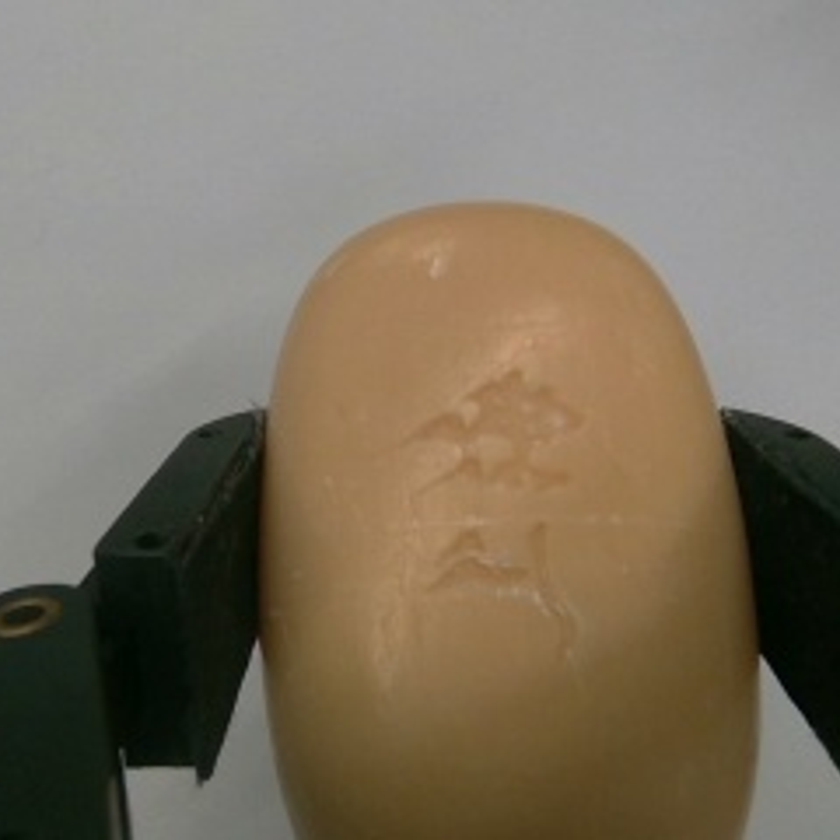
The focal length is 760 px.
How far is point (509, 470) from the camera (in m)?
0.078
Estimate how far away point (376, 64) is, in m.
0.234
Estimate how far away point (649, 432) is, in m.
0.081
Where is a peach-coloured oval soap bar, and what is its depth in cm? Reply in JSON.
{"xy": [509, 603], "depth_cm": 7.4}
